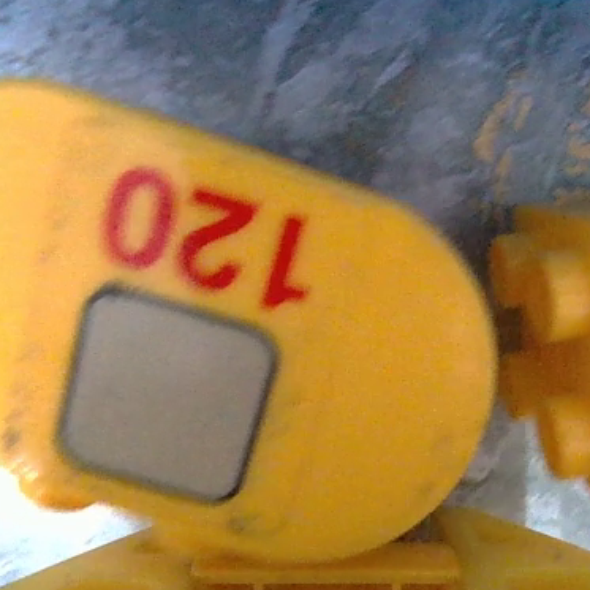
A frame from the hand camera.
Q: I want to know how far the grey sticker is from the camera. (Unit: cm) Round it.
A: 6 centimetres
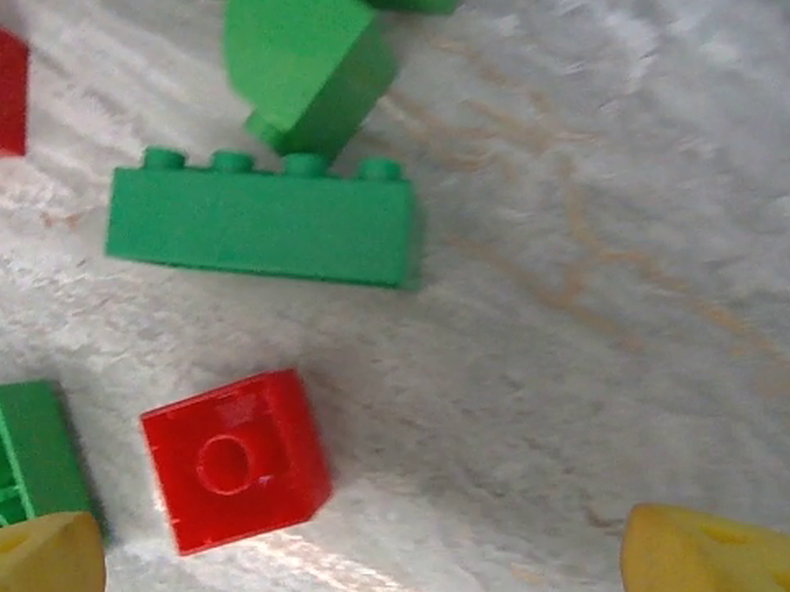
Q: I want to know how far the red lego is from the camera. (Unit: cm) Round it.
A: 14 centimetres
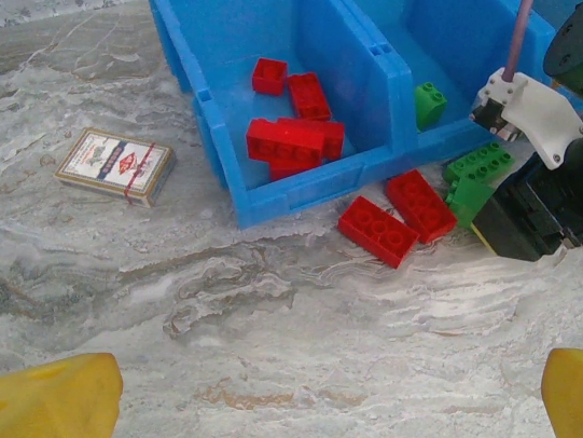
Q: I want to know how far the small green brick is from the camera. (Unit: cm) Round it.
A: 43 centimetres
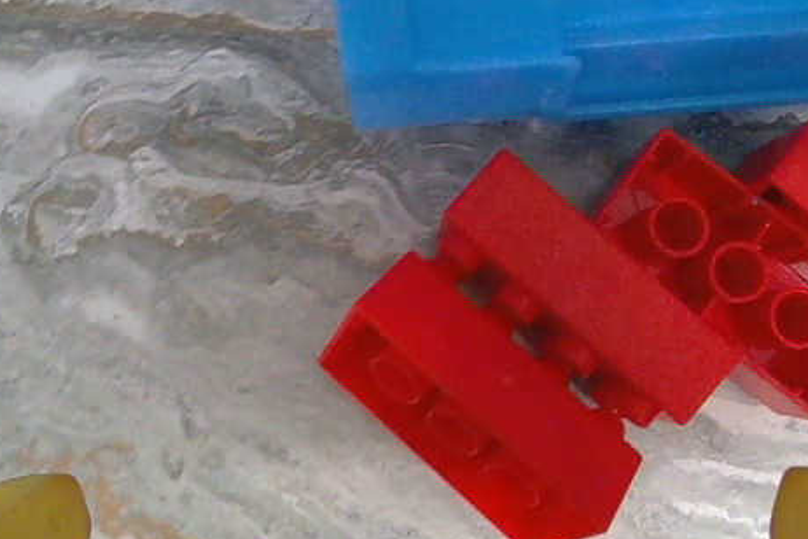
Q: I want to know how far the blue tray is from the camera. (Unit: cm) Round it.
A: 12 centimetres
